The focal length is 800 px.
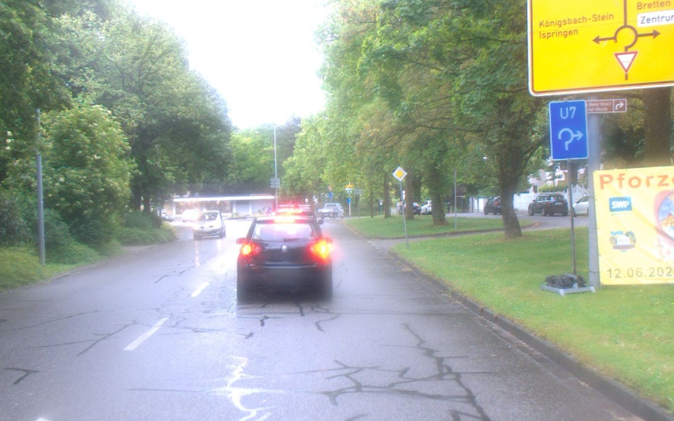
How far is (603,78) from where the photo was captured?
12917 mm

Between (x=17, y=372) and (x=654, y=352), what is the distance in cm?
617

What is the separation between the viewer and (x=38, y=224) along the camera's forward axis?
26.5 metres

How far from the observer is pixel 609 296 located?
1164cm

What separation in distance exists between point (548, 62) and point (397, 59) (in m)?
7.88

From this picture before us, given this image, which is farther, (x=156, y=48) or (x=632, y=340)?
(x=156, y=48)

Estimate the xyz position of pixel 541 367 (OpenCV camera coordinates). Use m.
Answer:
(2.12, 1.55, 8.29)

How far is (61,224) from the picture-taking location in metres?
26.6

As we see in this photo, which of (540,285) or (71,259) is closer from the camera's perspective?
(540,285)

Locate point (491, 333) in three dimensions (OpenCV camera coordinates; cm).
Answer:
(197, 150, 1018)

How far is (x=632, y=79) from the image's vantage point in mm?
12751

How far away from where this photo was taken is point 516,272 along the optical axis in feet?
55.0

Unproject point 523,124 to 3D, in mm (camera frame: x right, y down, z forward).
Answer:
(6841, -3000, 29430)

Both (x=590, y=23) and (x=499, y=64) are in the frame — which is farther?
(x=499, y=64)

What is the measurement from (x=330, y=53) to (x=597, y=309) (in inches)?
1411

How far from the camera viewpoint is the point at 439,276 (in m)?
17.7

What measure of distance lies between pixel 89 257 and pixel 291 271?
15.4m

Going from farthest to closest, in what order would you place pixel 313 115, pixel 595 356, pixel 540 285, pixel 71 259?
pixel 313 115
pixel 71 259
pixel 540 285
pixel 595 356

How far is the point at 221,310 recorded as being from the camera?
41.2ft

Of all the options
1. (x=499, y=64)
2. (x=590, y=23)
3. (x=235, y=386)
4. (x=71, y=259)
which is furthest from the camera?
(x=71, y=259)

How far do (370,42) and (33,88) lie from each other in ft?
27.6

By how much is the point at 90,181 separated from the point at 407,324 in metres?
19.9

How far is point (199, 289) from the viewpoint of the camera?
16.0 m
